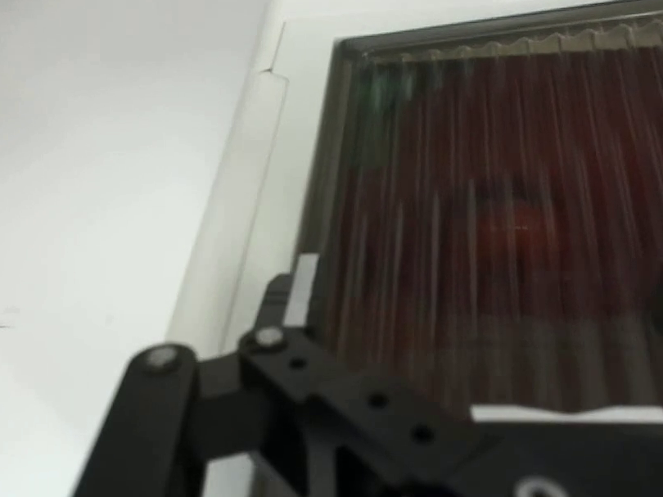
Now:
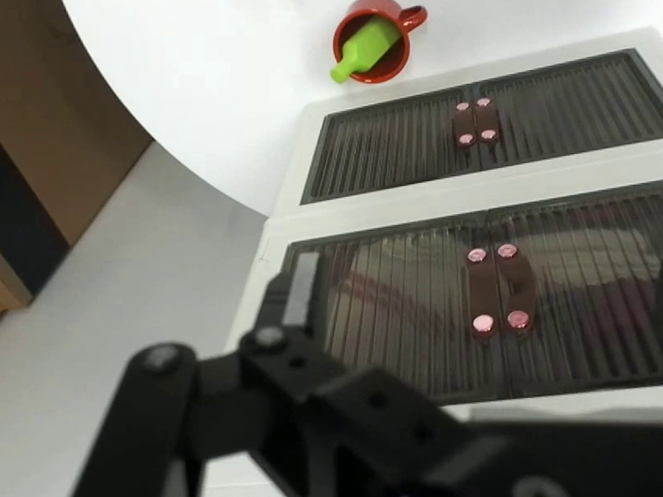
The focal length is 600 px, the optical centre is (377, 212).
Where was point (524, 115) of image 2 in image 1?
out of view
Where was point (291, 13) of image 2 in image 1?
out of view
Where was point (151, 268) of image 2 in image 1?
out of view
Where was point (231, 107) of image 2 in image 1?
out of view
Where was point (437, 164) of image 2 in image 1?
out of view
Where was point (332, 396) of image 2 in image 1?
on the gripper
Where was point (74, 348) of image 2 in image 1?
[32, 27]
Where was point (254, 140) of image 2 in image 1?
out of view
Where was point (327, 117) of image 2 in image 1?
out of view
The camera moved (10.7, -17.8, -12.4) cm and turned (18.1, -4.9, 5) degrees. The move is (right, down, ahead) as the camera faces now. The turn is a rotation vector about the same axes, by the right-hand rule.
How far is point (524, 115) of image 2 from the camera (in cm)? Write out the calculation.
Match in image 1: out of view, so can't triangulate
Depth by eye ≈ 66.2 cm
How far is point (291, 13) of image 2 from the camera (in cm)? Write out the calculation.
Match in image 1: out of view, so can't triangulate
Depth by eye ≈ 75.8 cm
